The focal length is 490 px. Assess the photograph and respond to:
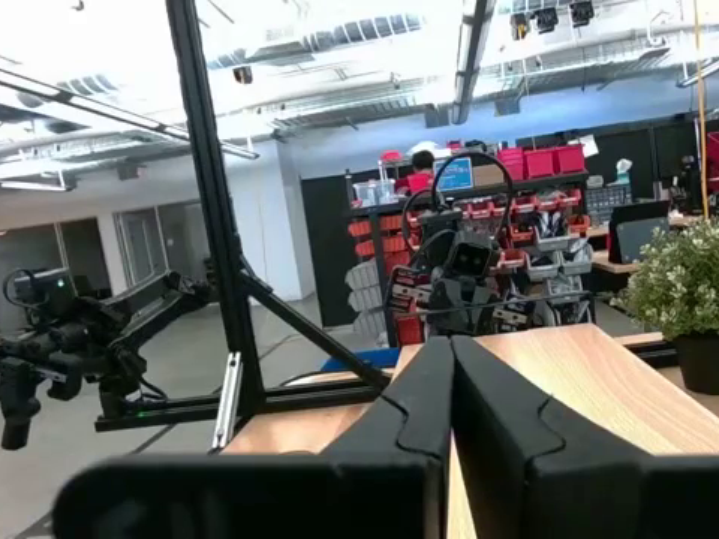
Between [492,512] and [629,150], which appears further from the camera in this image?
[629,150]

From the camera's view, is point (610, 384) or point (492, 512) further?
point (610, 384)

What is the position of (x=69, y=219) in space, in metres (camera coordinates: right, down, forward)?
(-3.049, -0.530, 5.379)

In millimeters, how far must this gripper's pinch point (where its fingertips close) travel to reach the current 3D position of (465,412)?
24

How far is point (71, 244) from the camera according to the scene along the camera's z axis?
5.372m

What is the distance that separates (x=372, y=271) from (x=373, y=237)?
0.686ft

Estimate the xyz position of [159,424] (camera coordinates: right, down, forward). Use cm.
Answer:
(-33.9, 26.5, 85.5)

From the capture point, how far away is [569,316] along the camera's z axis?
220.5 centimetres

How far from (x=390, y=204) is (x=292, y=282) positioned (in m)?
2.806

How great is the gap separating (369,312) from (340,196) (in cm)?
221.2

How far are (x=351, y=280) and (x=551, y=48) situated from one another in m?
2.820

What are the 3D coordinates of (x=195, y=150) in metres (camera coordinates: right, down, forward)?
(-0.253, -0.185, 0.777)

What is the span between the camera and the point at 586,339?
425 millimetres

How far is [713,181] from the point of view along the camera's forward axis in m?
3.912

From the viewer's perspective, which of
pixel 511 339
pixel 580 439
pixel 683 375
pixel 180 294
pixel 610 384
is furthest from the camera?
pixel 180 294

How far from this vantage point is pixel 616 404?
0.927 ft

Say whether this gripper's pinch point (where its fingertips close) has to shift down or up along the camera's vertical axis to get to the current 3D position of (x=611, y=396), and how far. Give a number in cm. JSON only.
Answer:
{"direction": "down", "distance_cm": 6.3}

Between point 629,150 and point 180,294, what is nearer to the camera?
point 180,294

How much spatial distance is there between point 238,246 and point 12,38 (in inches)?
154.82

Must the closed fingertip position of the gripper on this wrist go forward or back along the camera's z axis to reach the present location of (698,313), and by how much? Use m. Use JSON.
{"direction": "forward", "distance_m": 0.412}

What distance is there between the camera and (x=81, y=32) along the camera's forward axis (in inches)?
145.55

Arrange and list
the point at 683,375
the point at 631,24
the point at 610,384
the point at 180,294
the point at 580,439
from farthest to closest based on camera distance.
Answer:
the point at 631,24
the point at 180,294
the point at 683,375
the point at 610,384
the point at 580,439

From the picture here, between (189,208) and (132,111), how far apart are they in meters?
1.121

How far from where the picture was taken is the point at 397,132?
5.144 m

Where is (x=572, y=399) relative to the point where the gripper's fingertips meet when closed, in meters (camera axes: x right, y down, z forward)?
(0.119, 0.065, 0.196)

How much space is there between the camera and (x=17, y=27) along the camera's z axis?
3556 millimetres

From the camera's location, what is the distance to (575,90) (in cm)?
465.1
